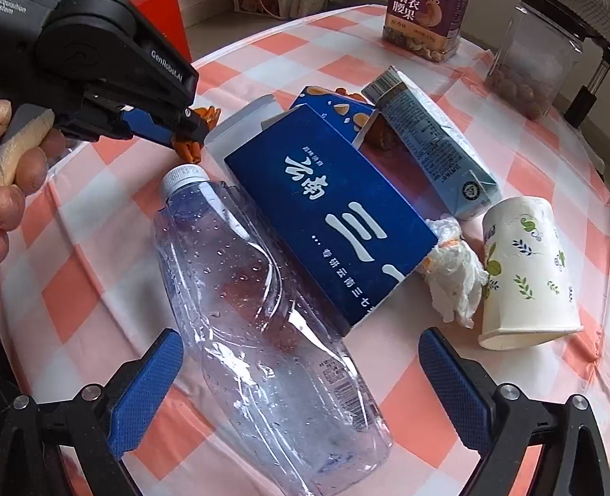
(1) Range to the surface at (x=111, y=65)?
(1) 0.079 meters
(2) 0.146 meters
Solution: 1
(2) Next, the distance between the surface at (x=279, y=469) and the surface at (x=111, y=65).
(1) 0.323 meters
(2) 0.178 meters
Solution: 2
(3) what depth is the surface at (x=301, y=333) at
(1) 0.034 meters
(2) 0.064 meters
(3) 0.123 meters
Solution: 3
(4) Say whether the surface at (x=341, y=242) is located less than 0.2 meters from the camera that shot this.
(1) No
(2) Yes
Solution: 2
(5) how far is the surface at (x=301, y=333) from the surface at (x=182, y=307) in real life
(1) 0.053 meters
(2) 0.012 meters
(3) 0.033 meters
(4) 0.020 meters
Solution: 1
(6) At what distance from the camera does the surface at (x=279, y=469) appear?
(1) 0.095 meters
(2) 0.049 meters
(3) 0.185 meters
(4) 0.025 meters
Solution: 1
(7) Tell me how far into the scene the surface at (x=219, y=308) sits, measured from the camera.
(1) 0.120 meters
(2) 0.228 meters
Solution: 1
